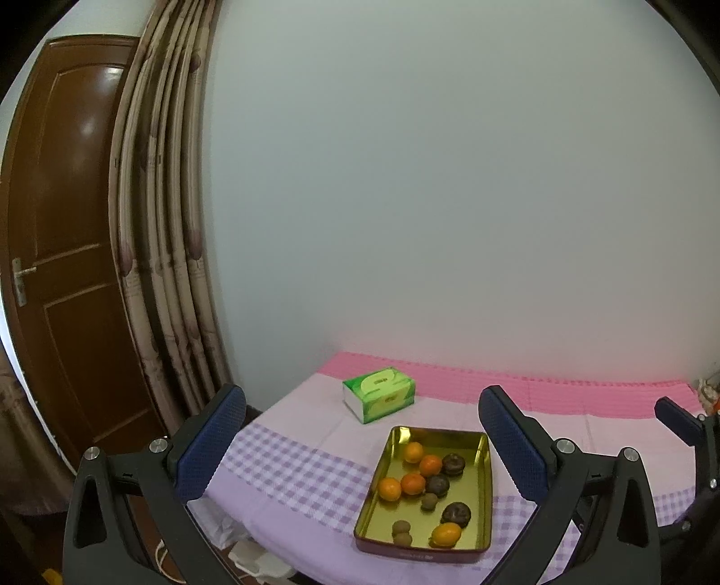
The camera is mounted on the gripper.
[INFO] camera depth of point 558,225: 52 centimeters
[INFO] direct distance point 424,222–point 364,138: 30 centimeters
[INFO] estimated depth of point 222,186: 102 centimeters
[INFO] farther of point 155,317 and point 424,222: Point 155,317
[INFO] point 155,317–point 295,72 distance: 118 centimeters
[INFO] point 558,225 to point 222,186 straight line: 123 centimeters
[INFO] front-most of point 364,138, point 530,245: Point 530,245
